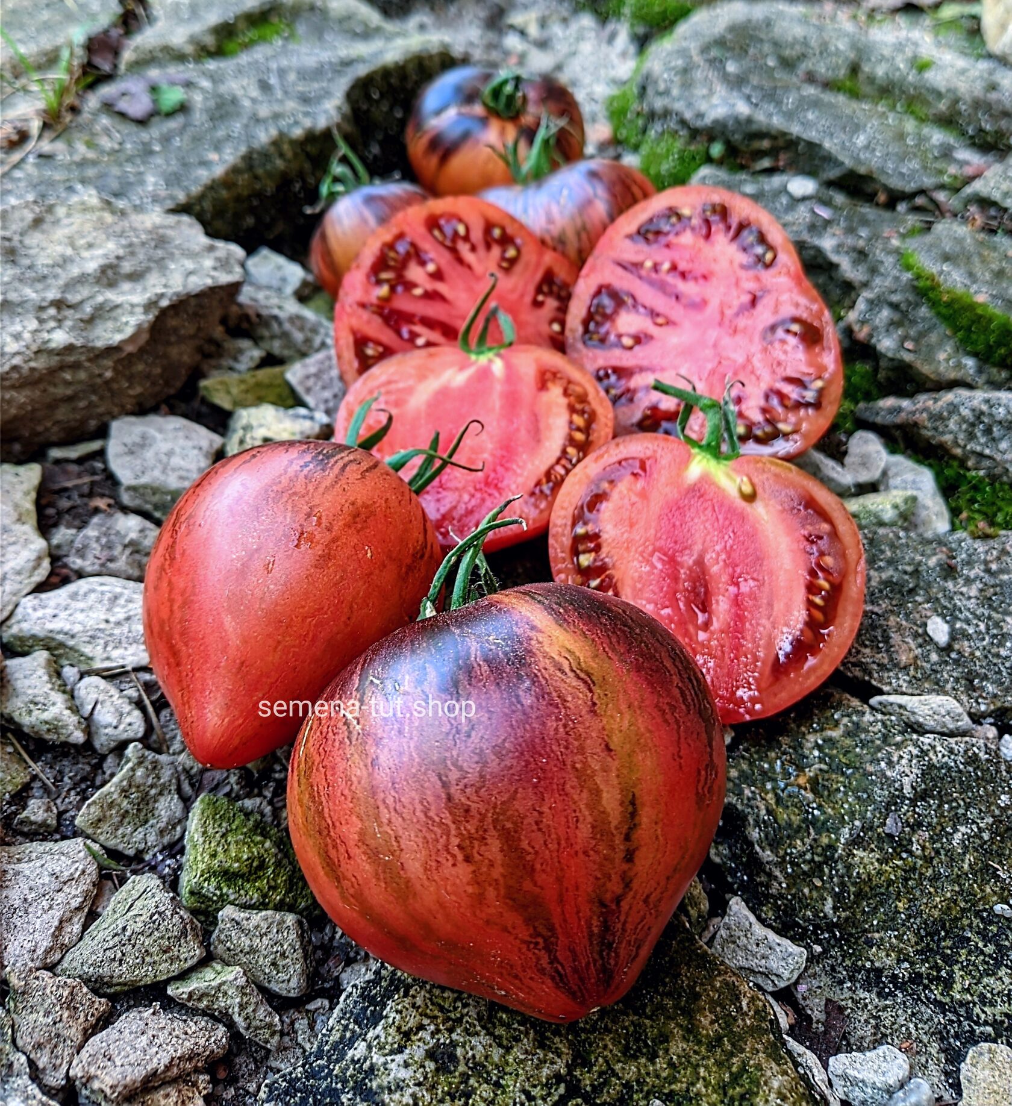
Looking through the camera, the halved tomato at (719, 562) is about 323 mm away.
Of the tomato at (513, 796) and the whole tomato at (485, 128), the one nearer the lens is the tomato.
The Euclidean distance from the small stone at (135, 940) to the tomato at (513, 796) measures 92 mm.
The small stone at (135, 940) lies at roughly 275 mm from the camera.
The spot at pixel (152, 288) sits 375 mm from the camera.
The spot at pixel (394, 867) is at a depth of 244 mm.
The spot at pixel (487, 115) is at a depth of 471 mm.
